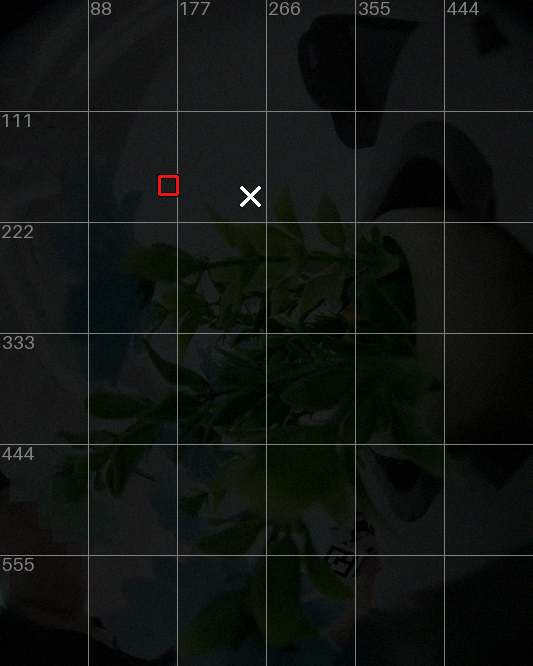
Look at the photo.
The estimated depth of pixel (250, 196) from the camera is 53.2cm.
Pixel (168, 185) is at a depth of 51.5cm.
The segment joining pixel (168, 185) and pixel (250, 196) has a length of 34.1cm.
